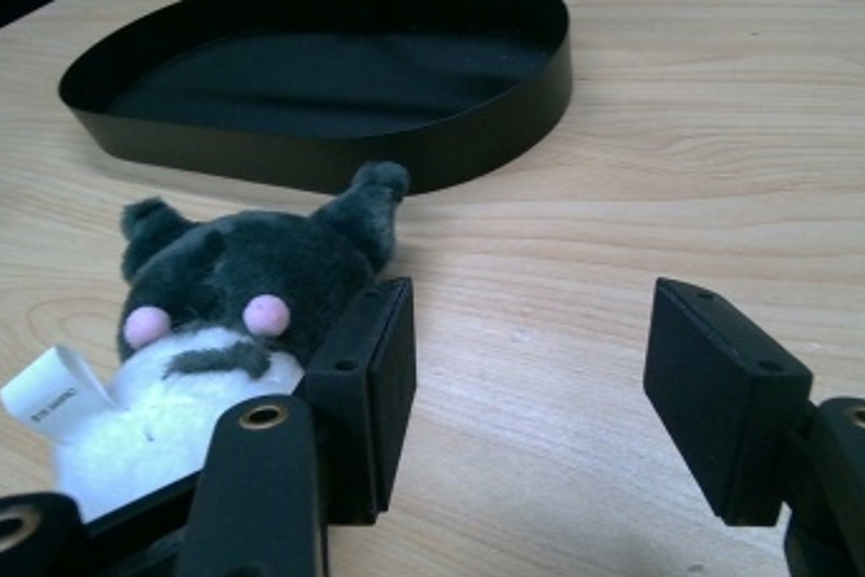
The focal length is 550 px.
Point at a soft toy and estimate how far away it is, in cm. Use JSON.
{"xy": [245, 280], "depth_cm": 13.9}
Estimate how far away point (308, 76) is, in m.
0.313
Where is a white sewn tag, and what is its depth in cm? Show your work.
Pixel: (54, 396)
Endpoints: (25, 422), (92, 373)
Size in the image = sqrt((92 - 25)^2 + (422 - 373)^2) = 83 px
Real size: about 1.6 cm
Depth = focal length * real size / size in the image = 550 * 1.6 / 83 = 10.6 cm
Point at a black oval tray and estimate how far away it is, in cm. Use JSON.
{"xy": [271, 91], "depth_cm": 30.8}
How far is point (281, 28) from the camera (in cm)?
36.5
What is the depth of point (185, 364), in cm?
11.5
